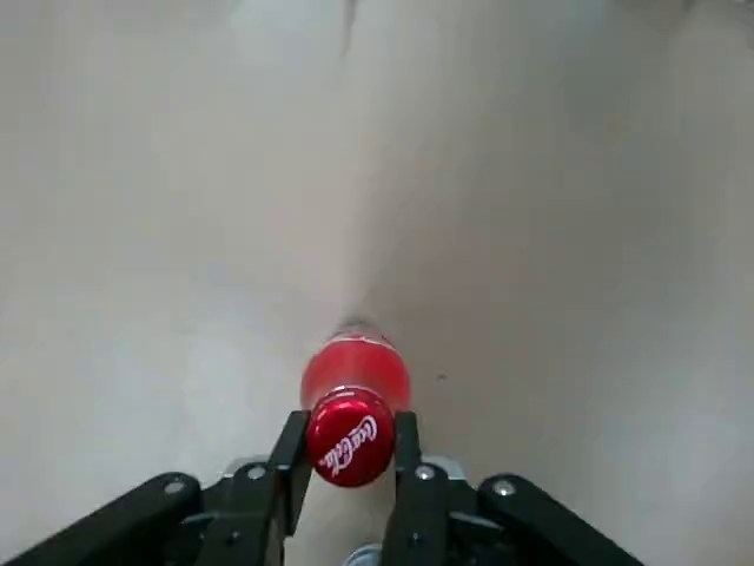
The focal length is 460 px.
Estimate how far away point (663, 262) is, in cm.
32.5
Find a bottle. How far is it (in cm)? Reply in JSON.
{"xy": [342, 435], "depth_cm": 13.9}
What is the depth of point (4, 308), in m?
0.32
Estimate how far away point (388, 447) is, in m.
0.14
